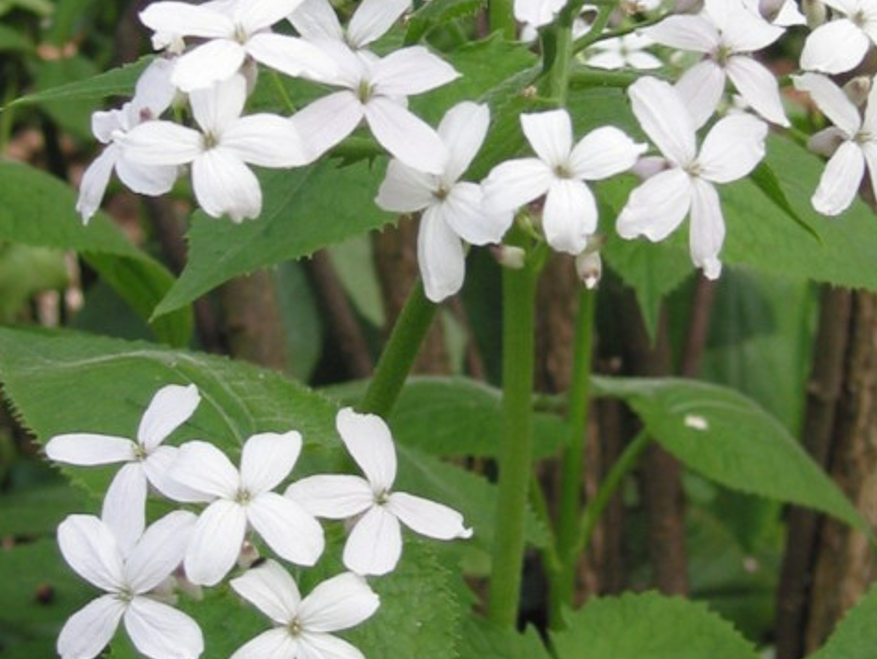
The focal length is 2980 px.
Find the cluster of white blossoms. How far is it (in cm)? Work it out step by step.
Pixel: (238, 544)
Endpoints: (60, 541), (464, 537)
Size in pixels = √((464 − 60)² + (541 − 537)²) = 404 px
Actual size ≈ 5.6 cm
Depth = focal length × actual size / size in pixels = 2980 × 5.6 / 404 = 41.3 cm
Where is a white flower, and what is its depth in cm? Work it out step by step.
Pixel: (688, 171)
Endpoints: (681, 97), (694, 264)
Size in pixels = √((694 − 681)² + (264 − 97)²) = 168 px
Actual size ≈ 2.3 cm
Depth = focal length × actual size / size in pixels = 2980 × 2.3 / 168 = 40.8 cm
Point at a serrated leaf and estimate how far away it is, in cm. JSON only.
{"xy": [39, 218], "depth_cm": 55.2}
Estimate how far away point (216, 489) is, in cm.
41.0
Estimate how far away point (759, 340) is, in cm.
73.6
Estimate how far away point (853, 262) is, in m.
0.473
